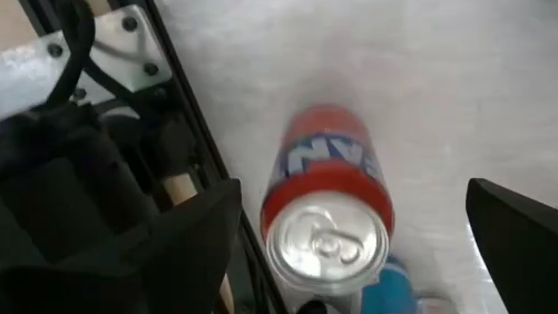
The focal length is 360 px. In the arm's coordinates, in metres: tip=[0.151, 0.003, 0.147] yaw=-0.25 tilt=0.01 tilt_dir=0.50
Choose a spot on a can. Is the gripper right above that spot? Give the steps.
Can: pixel (328, 209)
Going straight down, the gripper lands at: (330, 83)
Error right in the picture ≈ -0.005 m
Error up in the picture ≈ -0.027 m
Picture right, in the arm's axes = (cos(yaw), sin(yaw)) = (cos(-0.25), sin(-0.25)) = (0.969, -0.247)
Picture up, in the arm's axes = (-sin(yaw), cos(yaw)) = (0.247, 0.969)
Move = error right * picture right + error up * picture up = -0.005 * (0.969, -0.247) + (-0.027) * (0.247, 0.969) = (-0.012, -0.025) m
Goal = tip + move = (0.151, 0.003) + (-0.012, -0.025) = (0.139, -0.022) m
Length of the move = sqrt((-0.012)^2 + (-0.025)^2) = 0.028 m
Lined up (within 0.02 m)? 0.028 >= 0.02, so no
